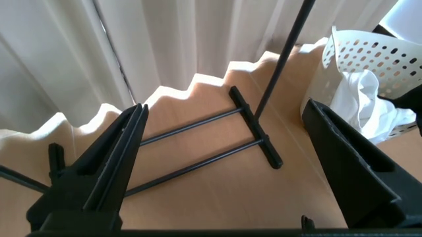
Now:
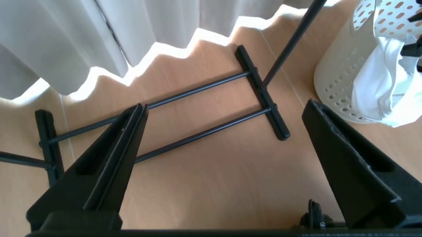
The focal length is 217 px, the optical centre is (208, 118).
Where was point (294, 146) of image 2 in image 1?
[288, 174]
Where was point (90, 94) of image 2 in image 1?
[98, 127]
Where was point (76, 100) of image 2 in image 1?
[86, 132]
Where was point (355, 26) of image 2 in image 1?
[325, 63]
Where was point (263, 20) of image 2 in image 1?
[251, 64]
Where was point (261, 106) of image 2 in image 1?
[254, 138]
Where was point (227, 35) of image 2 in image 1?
[221, 77]
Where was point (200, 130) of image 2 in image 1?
[198, 160]
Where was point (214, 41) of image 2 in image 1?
[210, 83]
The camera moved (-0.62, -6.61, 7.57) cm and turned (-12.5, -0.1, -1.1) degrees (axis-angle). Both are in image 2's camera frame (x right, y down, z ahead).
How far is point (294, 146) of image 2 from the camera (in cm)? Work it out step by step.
Match in image 1: (288, 174)
Lens distortion: small
Without the rotation = (288, 174) rotated by (12.5, 0.1, 1.1) degrees = (285, 127)
Shift in y = 127 - 146 = -19 px
Pixels from centre = 127 - 118 = 9 px
Depth = (focal length * move down - pixels from centre * move ahead) / shift = (217 * (-6.61) - 9 * 7.57) / (-19) = (-1434.37 - 68.13) / (-19) = -1502.5 / (-19) = 79.1 cm
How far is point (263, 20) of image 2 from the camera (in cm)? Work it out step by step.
Match in image 1: (251, 64)
Lens distortion: small
Without the rotation = (251, 64) rotated by (12.5, 0.1, 1.1) degrees = (257, 11)
Shift in y = 11 - 20 = -9 px, too small to triangulate
Depth by eye ≈ 94.2 cm
